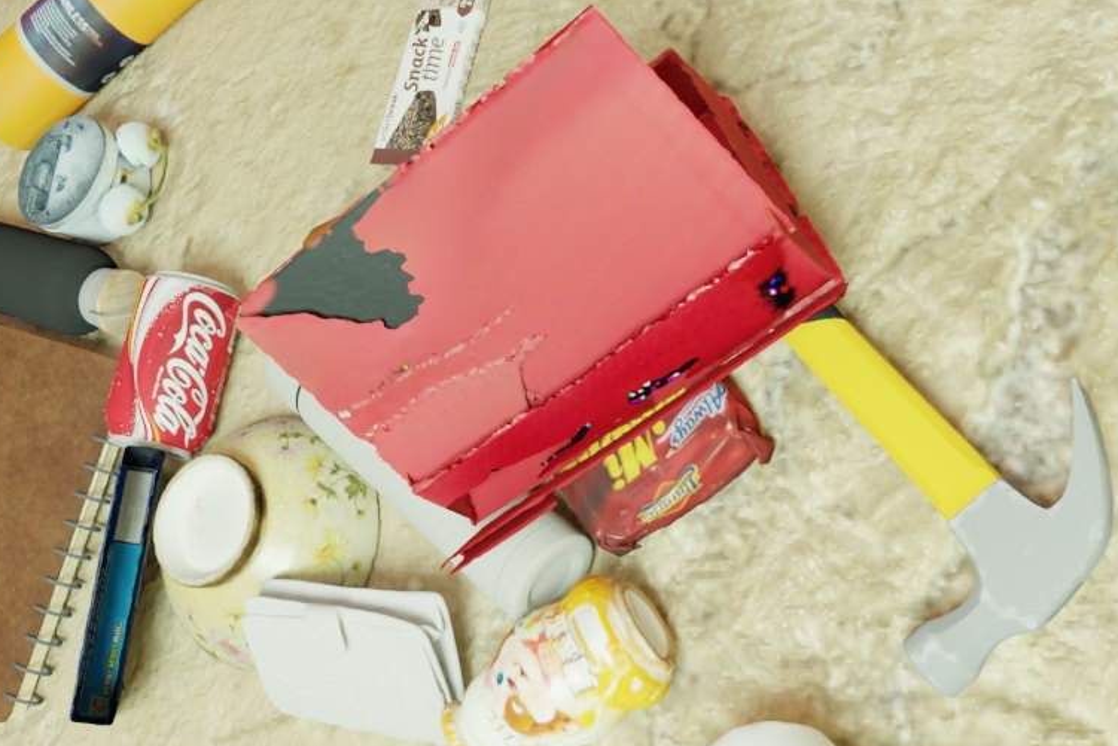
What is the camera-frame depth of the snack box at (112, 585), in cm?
78.2
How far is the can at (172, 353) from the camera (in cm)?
82.5
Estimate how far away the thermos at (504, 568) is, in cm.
71.7
